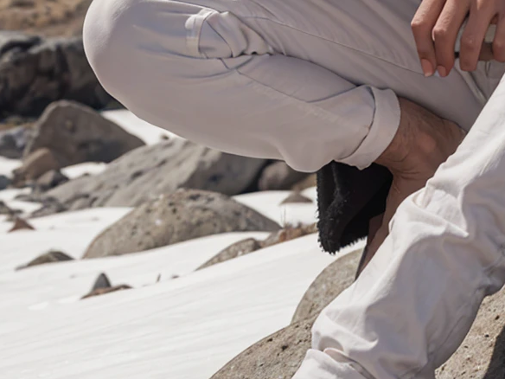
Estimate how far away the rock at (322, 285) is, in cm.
315.4
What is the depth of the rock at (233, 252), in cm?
473.8
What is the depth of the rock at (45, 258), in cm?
543.8
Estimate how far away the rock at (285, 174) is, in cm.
697.3
